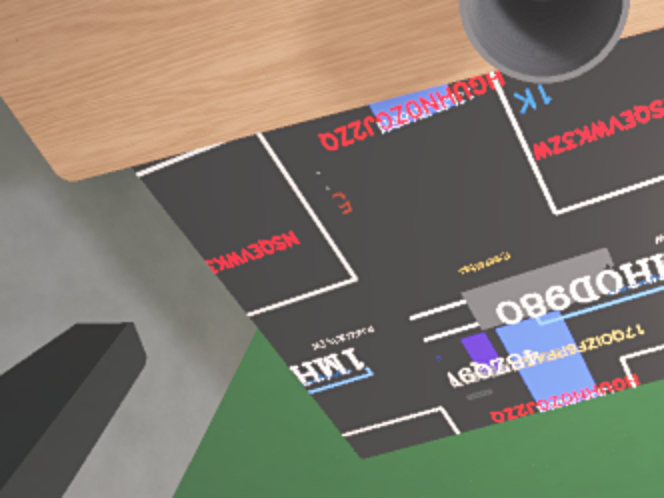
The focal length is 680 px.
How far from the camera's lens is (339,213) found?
0.464 metres

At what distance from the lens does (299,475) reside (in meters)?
1.766

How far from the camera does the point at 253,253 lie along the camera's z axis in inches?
19.75

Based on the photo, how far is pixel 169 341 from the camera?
2.598 feet

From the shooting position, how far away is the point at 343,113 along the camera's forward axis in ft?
1.377

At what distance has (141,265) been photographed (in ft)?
2.589
